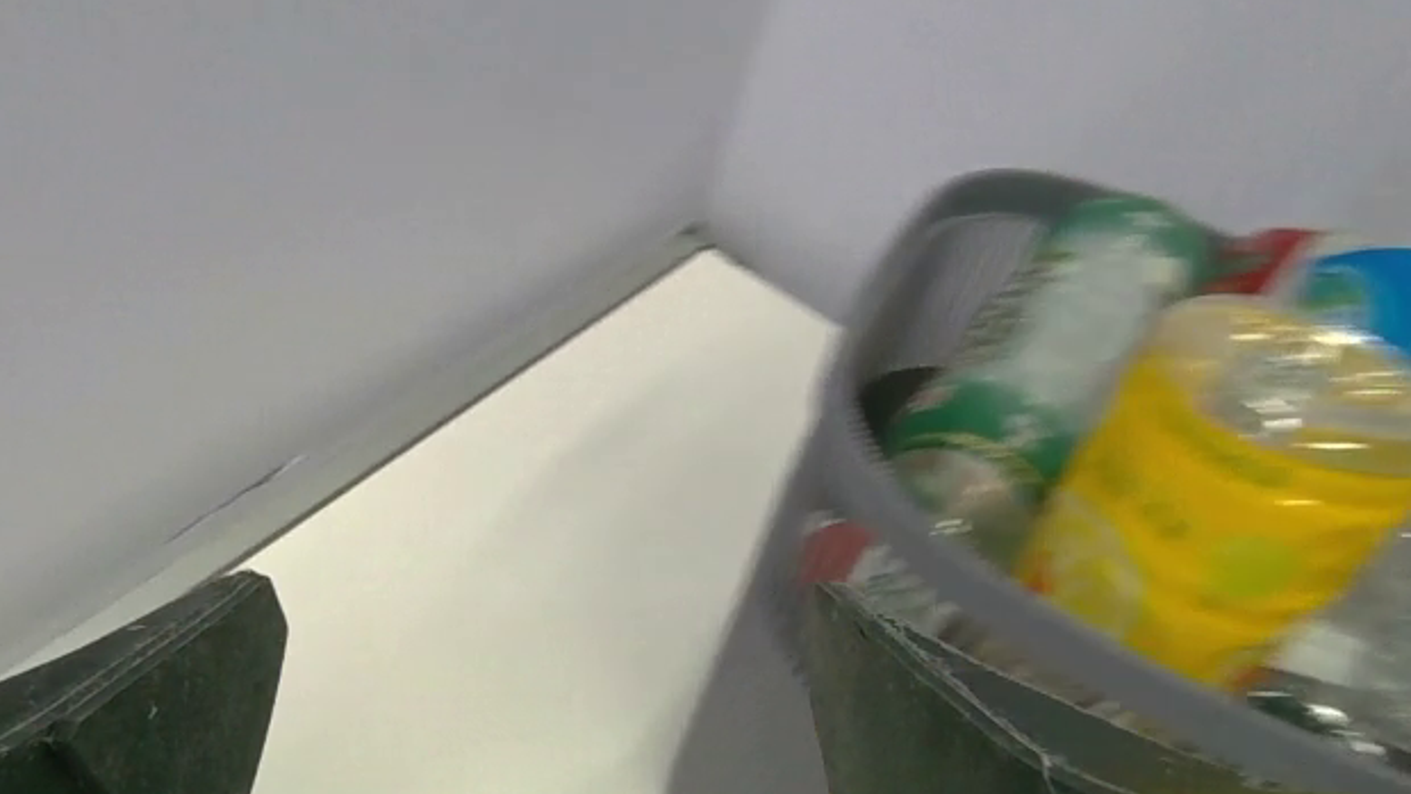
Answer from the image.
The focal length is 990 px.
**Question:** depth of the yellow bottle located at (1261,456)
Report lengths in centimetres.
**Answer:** 21.1 centimetres

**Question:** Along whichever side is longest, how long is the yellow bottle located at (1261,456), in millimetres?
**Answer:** 90 millimetres

